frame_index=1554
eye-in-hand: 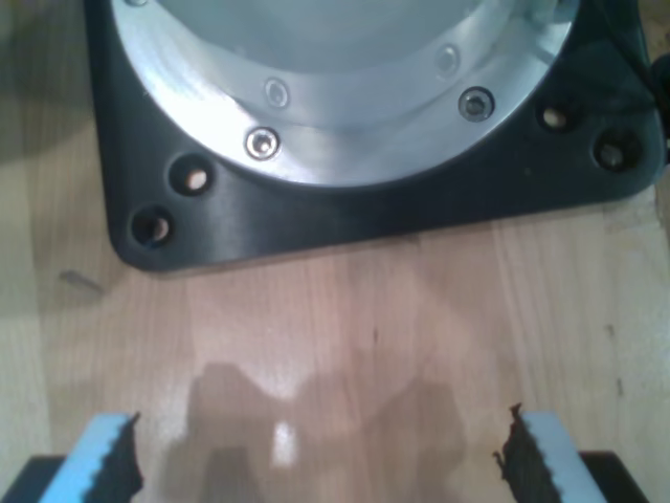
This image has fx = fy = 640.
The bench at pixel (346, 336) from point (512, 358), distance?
Estimated: 0.043 meters.
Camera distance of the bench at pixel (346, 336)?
I'd estimate 0.170 meters.
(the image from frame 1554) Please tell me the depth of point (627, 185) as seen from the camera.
0.161 meters, roughly.
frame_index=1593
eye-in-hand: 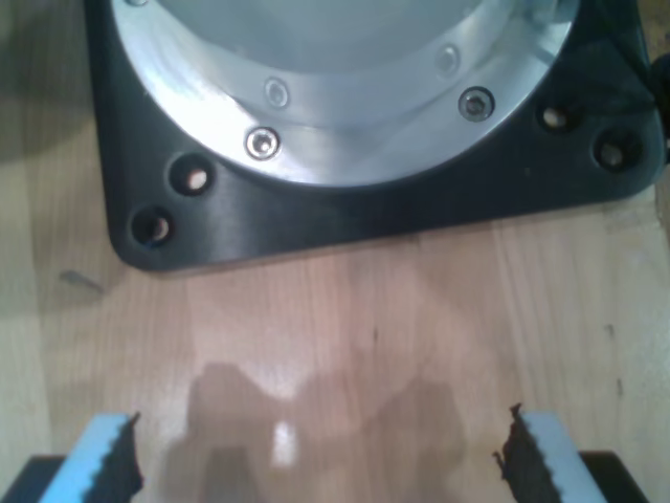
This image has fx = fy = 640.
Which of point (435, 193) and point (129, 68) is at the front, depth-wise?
Point (435, 193) is in front.
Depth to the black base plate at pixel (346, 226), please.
Its depth is about 0.167 meters.
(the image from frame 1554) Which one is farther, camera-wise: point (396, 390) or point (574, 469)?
Probably point (396, 390).
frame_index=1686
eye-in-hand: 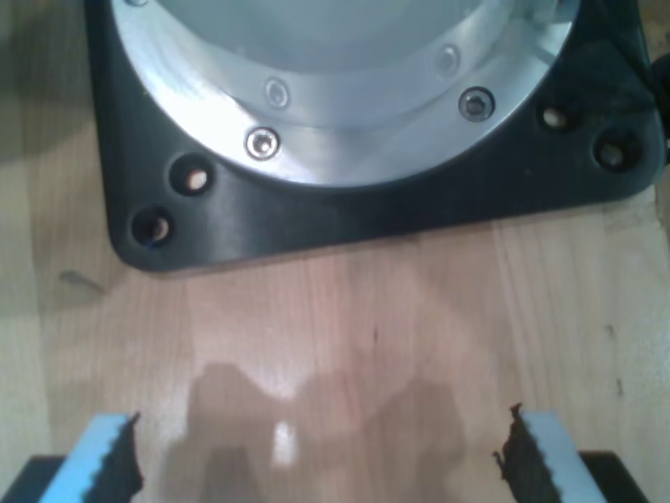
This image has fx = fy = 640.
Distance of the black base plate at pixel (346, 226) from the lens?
The black base plate at pixel (346, 226) sits about 0.167 meters away.
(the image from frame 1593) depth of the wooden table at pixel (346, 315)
0.170 meters.
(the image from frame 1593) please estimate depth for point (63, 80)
I'd estimate 0.185 meters.
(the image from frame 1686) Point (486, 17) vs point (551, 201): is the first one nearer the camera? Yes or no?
Yes
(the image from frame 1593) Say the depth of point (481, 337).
Approximately 0.166 meters.
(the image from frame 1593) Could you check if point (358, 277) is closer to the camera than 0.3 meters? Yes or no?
Yes
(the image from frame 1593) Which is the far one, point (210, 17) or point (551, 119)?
Point (551, 119), by depth.
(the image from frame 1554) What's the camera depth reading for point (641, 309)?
Close to 0.162 meters.
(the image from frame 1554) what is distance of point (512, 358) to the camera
The camera is 0.165 meters from point (512, 358).
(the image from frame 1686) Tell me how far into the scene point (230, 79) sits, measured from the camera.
0.123 meters from the camera.
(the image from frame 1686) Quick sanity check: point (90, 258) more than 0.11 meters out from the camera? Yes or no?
Yes
